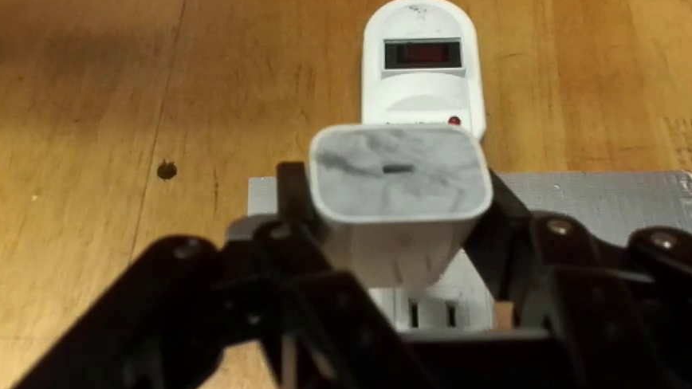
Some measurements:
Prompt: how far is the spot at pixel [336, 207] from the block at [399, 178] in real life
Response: My estimate is 1.8 cm.

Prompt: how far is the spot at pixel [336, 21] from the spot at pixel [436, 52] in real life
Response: My estimate is 7.6 cm.

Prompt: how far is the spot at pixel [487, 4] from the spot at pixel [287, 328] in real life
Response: My estimate is 24.7 cm.

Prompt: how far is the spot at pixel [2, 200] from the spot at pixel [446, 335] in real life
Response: My estimate is 24.8 cm.

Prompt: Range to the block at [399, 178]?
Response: It's roughly 14.3 cm from the lens.

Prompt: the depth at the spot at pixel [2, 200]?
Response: Depth: 26.8 cm.

